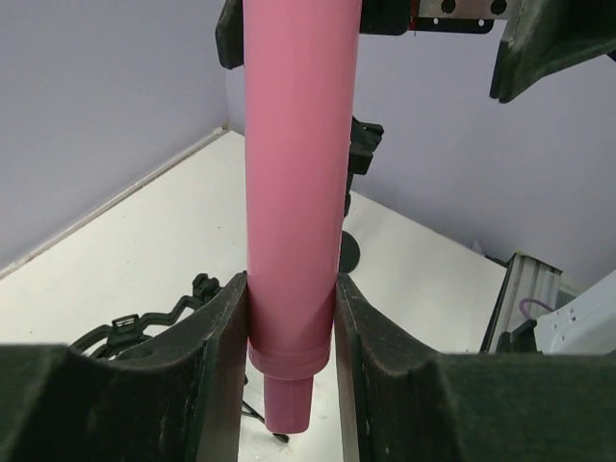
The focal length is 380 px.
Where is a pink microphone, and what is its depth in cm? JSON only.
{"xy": [300, 42], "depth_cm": 9.9}
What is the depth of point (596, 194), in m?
0.63
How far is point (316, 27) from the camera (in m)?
0.10
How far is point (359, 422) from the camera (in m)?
0.07
